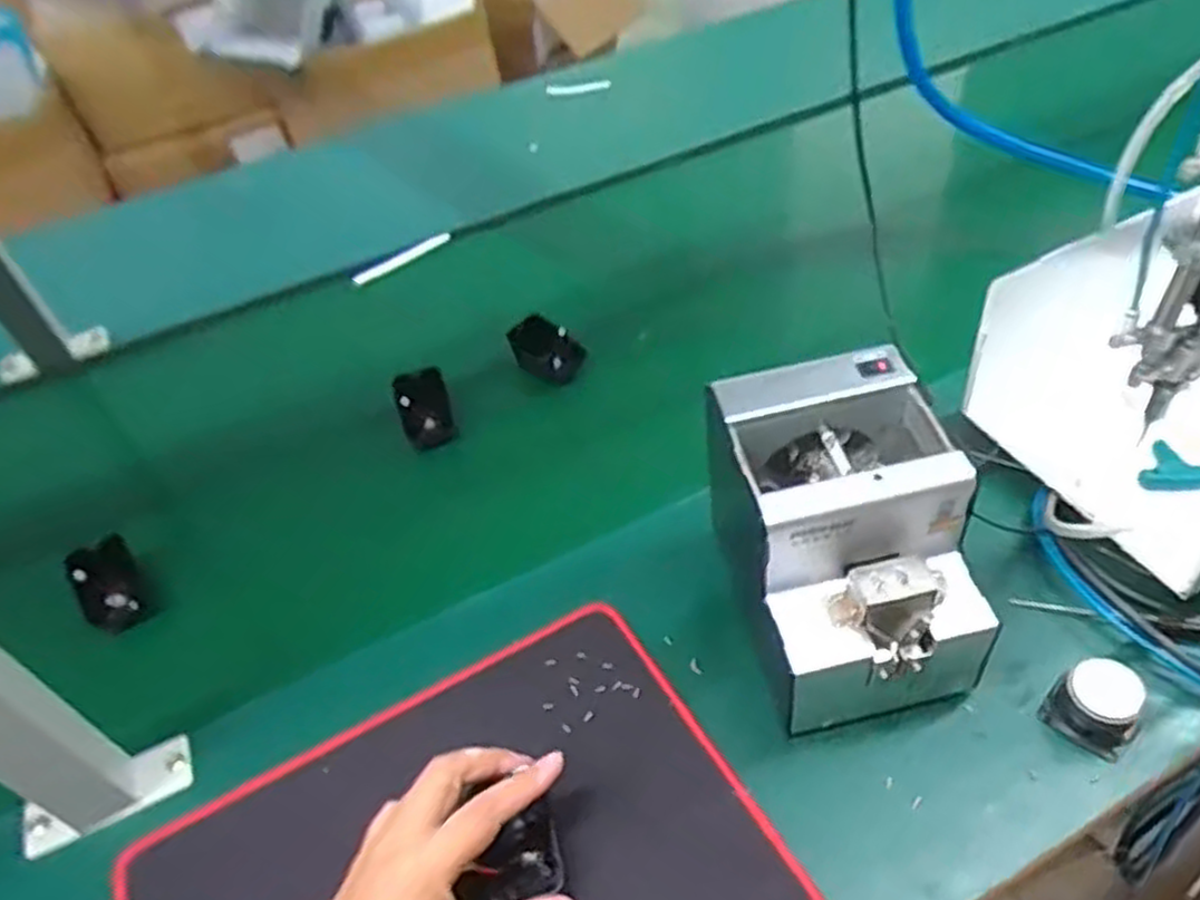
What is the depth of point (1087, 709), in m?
0.512
